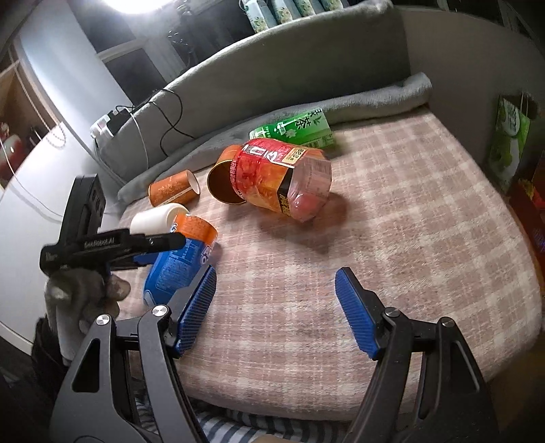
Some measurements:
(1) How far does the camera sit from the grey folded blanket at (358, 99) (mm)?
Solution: approximately 280 millimeters
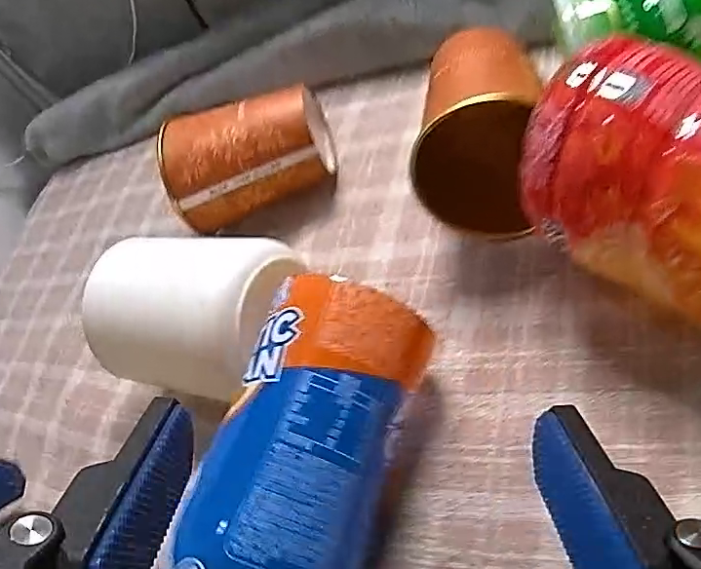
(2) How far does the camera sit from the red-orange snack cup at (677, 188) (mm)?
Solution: approximately 146 millimeters
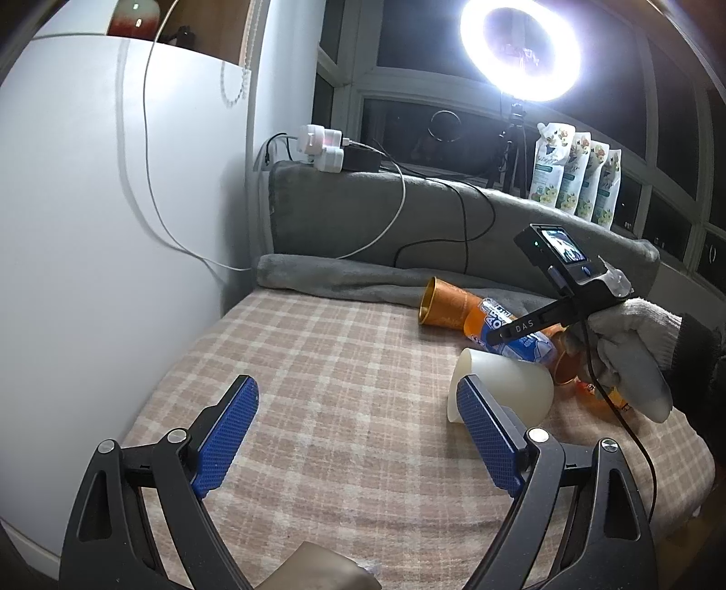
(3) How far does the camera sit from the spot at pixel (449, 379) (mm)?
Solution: approximately 303 millimeters
